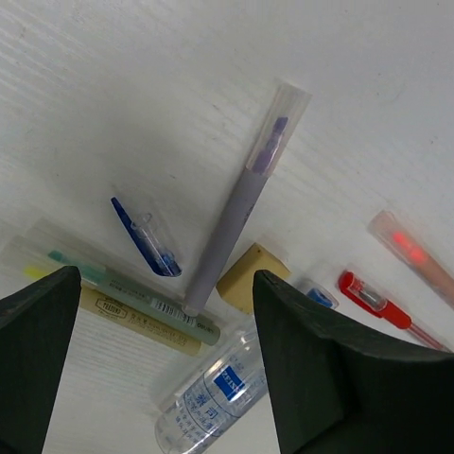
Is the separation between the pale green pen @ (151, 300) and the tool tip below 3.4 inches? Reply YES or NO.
YES.
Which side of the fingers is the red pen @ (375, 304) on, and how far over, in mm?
It's 122 millimetres to the right.
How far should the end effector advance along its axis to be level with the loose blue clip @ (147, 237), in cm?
2.8 centimetres or so.
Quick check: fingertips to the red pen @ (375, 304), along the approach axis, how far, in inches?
The red pen @ (375, 304) is 0.9 inches ahead.
